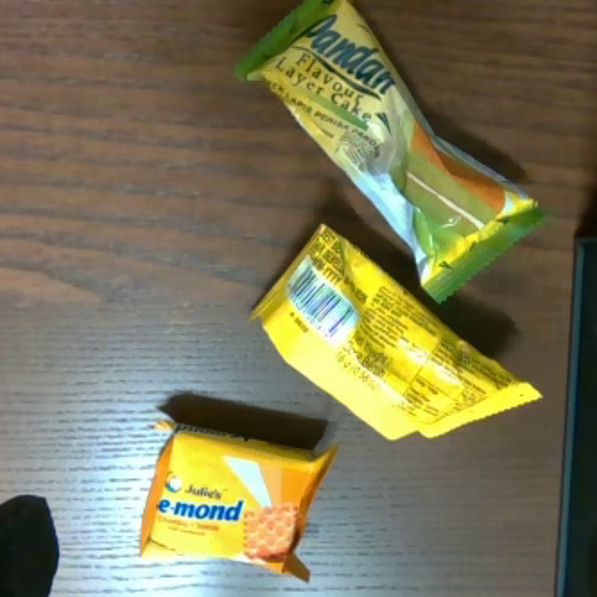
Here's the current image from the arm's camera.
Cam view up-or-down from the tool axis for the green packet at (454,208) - Up
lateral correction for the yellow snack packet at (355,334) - Right
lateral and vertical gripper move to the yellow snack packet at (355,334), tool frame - 15 mm right, then 28 mm down
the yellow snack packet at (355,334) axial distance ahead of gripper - 124 mm
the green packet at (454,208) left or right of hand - Right
